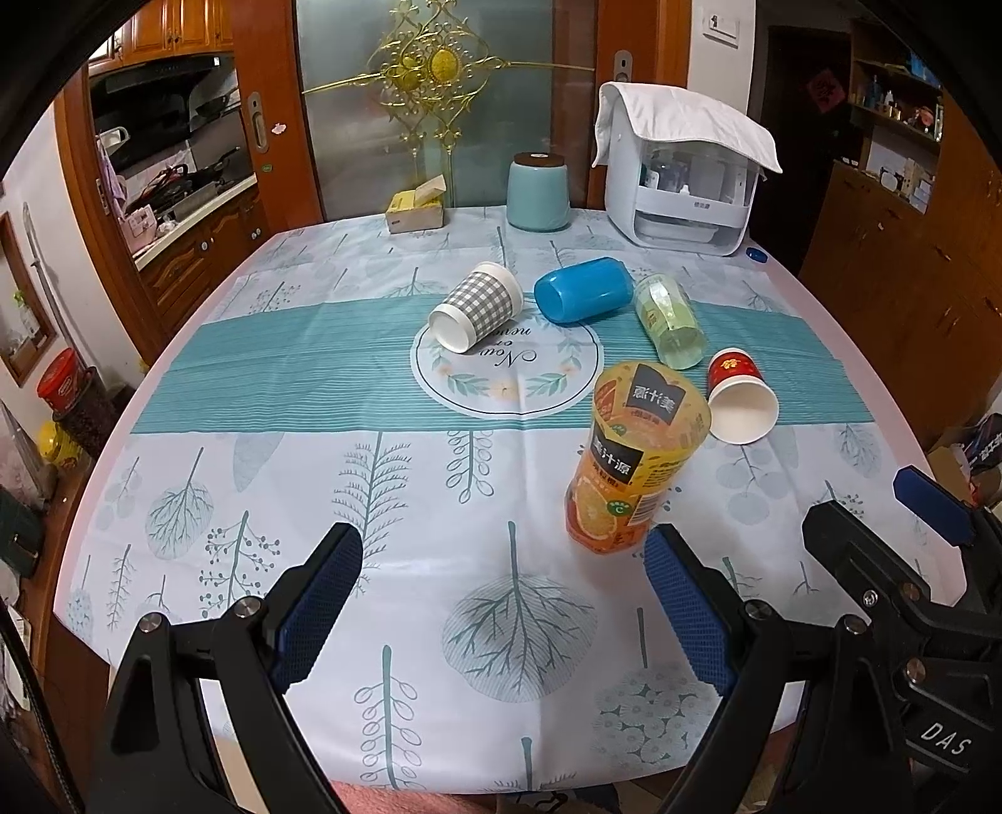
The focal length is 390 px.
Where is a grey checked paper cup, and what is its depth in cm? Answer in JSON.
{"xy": [476, 307], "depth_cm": 36.6}
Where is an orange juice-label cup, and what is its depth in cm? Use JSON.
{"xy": [633, 463], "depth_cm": 17.7}
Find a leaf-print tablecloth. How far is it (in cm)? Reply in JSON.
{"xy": [251, 476], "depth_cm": 30.1}
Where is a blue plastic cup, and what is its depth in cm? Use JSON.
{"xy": [583, 290], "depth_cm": 39.9}
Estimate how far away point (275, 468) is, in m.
0.307
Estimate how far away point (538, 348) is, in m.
0.405
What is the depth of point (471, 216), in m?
0.679
